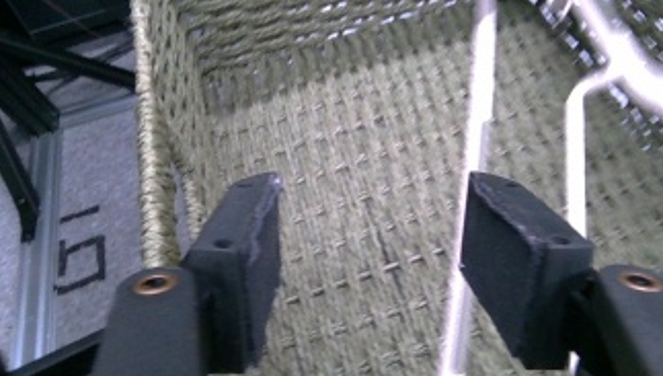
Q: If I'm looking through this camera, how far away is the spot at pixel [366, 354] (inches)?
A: Looks like 8.4 inches.
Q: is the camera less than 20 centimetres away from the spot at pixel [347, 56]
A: no
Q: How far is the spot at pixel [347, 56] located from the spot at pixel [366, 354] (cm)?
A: The distance is about 21.1 centimetres.
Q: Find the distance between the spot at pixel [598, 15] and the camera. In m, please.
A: The spot at pixel [598, 15] sits about 0.277 metres away.
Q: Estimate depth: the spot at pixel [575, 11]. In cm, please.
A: About 29.5 centimetres.
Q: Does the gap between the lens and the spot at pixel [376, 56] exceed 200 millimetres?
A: yes
